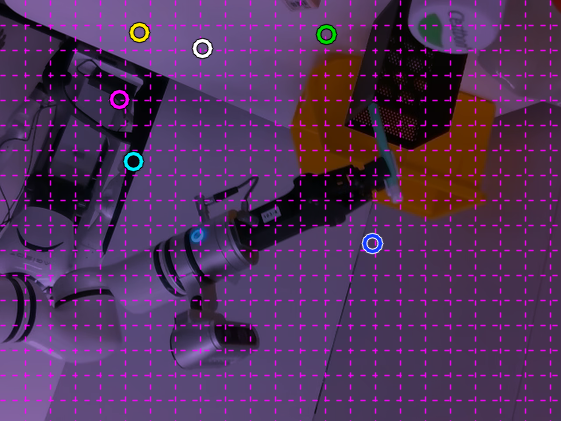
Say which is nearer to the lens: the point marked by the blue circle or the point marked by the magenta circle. The point marked by the blue circle.
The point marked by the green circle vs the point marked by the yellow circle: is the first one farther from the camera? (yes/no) No.
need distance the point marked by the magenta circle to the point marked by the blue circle About 1.941 m.
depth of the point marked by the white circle About 0.685 m.
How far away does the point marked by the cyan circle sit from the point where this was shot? About 1.541 m.
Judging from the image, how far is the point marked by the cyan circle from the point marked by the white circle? About 0.920 m.
